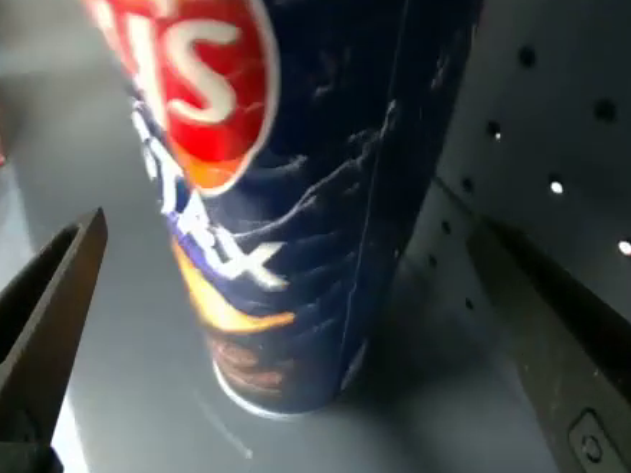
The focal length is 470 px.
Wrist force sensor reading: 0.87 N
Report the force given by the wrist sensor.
The wrist sensor gives a force of 0.87 N.
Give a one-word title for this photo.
Canister
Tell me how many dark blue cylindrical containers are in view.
There is one dark blue cylindrical container.
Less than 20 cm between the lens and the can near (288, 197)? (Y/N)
Y.
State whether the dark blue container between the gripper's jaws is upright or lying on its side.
It is standing upright, though it looks tilted in the camera's view.
